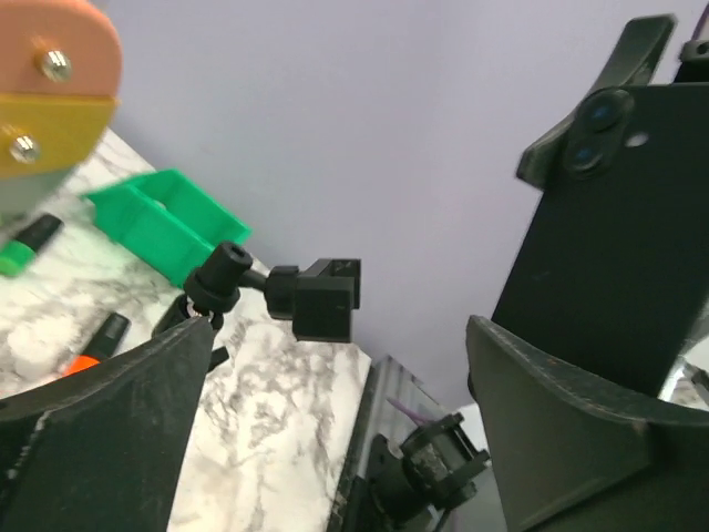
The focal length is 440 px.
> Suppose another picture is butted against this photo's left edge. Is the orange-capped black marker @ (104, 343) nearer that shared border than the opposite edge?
Yes
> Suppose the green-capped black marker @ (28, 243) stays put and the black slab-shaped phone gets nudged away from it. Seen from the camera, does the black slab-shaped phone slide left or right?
Right
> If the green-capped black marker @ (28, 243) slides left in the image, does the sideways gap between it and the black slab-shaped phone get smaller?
No
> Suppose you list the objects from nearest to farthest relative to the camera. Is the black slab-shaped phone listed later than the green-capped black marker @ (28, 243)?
No
